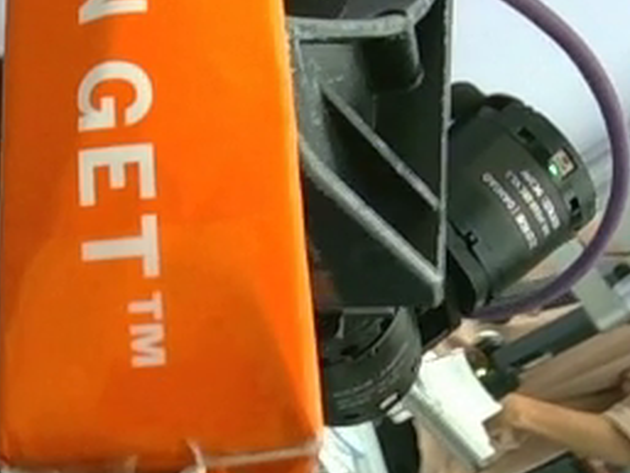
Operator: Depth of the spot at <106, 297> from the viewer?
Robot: The spot at <106, 297> sits about 0.074 m away.
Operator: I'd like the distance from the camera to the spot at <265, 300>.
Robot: Looks like 0.074 m.
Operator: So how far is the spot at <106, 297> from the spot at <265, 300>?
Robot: I'd say 0.012 m.
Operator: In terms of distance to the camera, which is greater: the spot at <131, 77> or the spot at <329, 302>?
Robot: The spot at <329, 302> lies farther out.
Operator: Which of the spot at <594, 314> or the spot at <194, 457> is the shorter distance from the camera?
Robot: Pretty sure it's the spot at <194, 457>.
